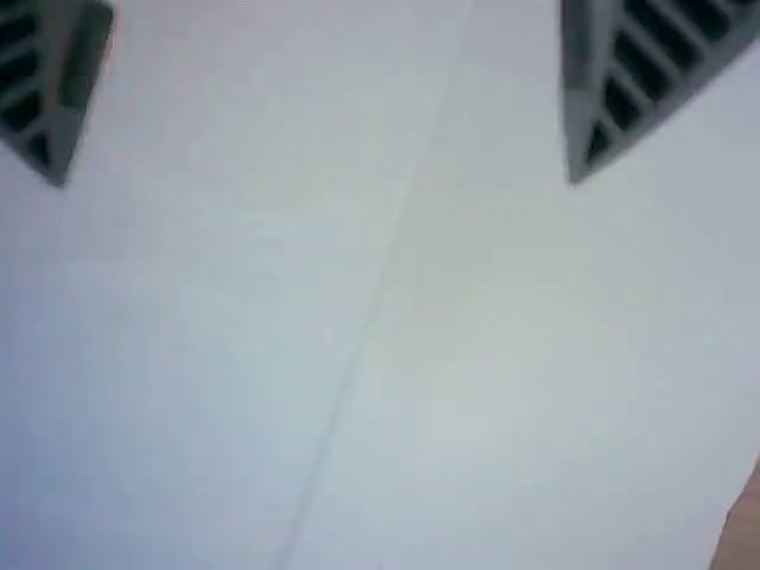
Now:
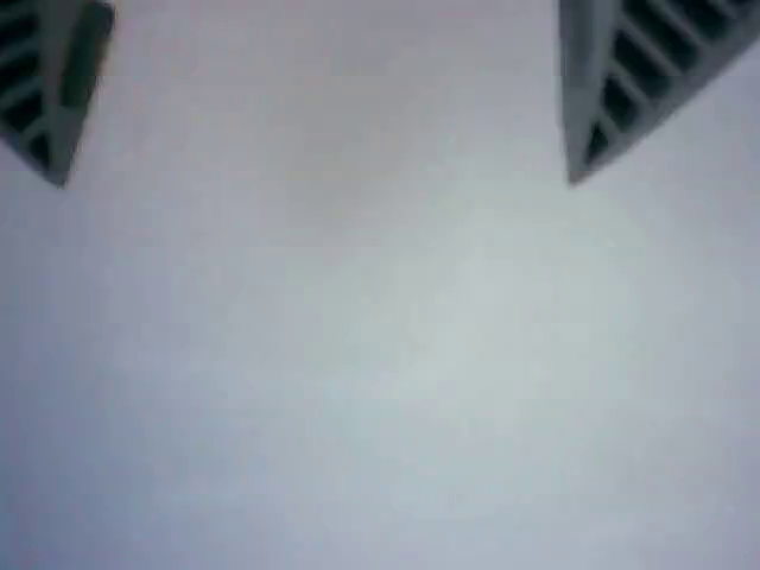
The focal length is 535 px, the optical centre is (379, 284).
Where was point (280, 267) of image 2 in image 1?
[492, 353]
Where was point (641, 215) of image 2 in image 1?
out of view
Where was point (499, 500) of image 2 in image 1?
out of view
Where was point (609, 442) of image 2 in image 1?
out of view
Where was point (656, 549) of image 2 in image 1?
out of view
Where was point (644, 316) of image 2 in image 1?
out of view
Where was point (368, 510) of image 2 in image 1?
out of view
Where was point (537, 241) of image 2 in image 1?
[717, 398]
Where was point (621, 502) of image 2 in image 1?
out of view
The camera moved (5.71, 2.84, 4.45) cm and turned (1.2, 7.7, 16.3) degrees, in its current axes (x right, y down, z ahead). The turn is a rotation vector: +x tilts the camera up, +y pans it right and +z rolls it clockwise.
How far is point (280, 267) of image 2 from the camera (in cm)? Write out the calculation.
In image 1: (492, 353)
Lens distortion: small
Corrected for the turn = (492, 353) rotated by (-1.2, -7.7, -16.3) degrees = (436, 339)
Shift in x = 436 − 280 = 156 px
Pixels from centre = 436 − 379 = 57 px
Depth = (focal length × move right − pixels from centre × move ahead) / shift = (535 × 5.71 − 57 × 4.45) / 156 = (3054.85 − 253.65) / 156 = 2801.2 / 156 = 18.0 cm
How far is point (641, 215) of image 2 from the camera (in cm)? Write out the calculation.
In image 1: out of view, so can't triangulate
Estimated depth ≈ 18.0 cm
